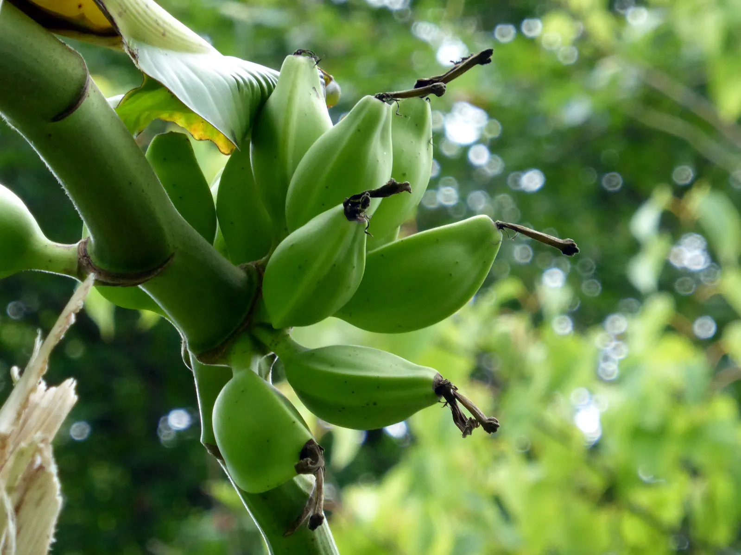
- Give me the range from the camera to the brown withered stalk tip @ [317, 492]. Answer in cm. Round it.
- I'd estimate 50 cm.
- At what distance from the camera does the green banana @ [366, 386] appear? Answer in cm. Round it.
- Estimated at 54 cm.
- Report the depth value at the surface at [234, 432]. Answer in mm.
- Roughly 509 mm from the viewpoint.
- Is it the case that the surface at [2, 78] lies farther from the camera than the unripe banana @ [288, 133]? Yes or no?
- no
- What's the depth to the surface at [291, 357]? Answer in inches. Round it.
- Depth: 22 in.
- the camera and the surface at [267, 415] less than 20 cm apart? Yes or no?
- no
